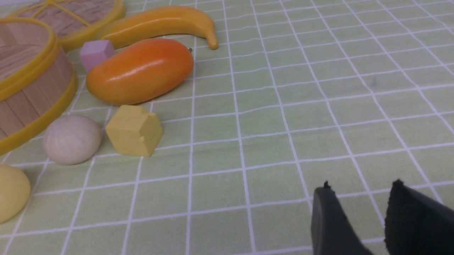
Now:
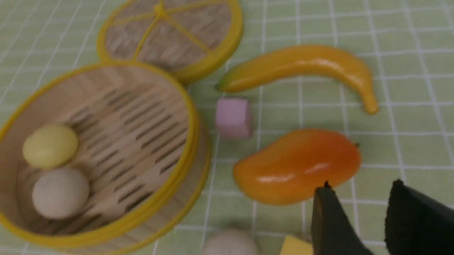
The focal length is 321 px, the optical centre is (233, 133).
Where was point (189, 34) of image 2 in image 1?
[73, 15]
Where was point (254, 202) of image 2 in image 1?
[109, 109]
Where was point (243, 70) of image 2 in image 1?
[112, 28]
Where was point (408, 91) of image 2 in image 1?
[243, 34]
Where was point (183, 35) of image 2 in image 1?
[67, 16]
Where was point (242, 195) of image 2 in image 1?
[100, 107]
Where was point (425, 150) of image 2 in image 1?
[251, 62]
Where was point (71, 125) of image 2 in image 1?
out of view
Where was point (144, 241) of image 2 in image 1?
out of view
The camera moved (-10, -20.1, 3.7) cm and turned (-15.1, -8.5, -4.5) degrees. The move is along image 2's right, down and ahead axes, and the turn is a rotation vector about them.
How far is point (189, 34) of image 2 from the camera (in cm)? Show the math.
Same point in image 1: (73, 15)
Lens distortion: small
Corrected for the turn = (73, 15) rotated by (15.1, 8.5, 4.5) degrees = (124, -95)
Shift in y = -95 - 34 = -129 px
Pixels from centre = -95 - 133 = -228 px
Depth = (focal length * move down - pixels from centre * move ahead) / shift = (321 * (-20.1) - (-228) * 3.7) / (-129) = (-6452.1 - (-843.6)) / (-129) = -5608.5 / (-129) = 43.5 cm
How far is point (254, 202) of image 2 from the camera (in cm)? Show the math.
Same point in image 1: (109, 109)
Lens distortion: small
Corrected for the turn = (109, 109) rotated by (15.1, 8.5, 4.5) degrees = (161, 15)
Shift in y = 15 - 202 = -187 px
Pixels from centre = 15 - 133 = -118 px
Depth = (focal length * move down - pixels from centre * move ahead) / shift = (321 * (-20.1) - (-118) * 3.7) / (-187) = (-6452.1 - (-436.6)) / (-187) = -6015.5 / (-187) = 32.2 cm
